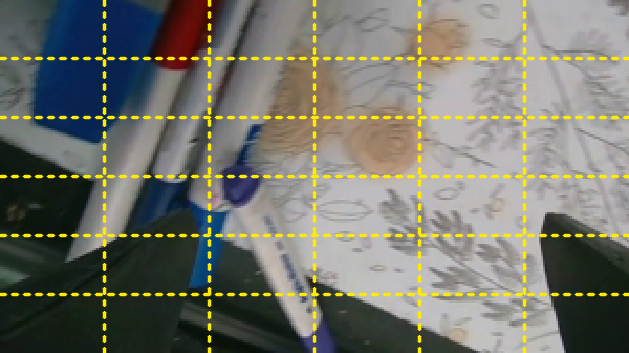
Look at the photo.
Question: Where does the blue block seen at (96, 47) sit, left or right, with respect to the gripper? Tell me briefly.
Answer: Left, judging by the image.

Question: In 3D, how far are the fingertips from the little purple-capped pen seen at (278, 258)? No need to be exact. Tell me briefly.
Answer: approx 64 millimetres

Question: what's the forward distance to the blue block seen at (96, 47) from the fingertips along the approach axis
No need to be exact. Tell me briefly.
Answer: 22 millimetres more.

